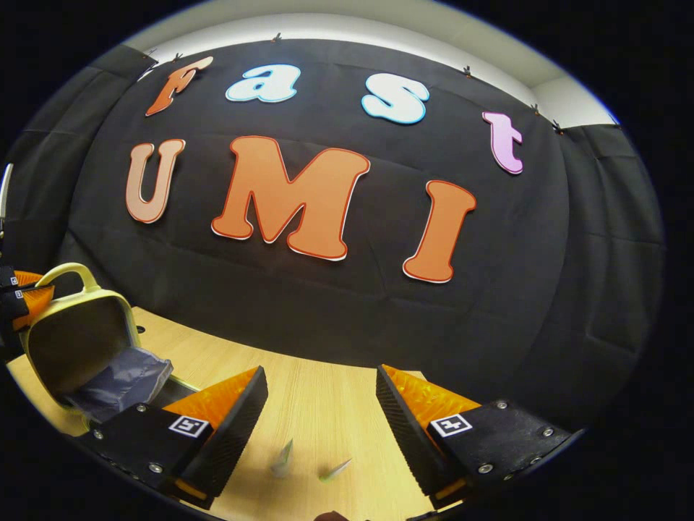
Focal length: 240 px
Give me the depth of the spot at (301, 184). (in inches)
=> ~20.8 in
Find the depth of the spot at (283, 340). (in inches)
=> ~24.6 in
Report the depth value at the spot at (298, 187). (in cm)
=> ~52.8 cm
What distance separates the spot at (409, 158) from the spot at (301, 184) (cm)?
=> ~28.9 cm
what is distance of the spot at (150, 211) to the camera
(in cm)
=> ~49.9 cm
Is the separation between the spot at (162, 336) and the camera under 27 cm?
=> No
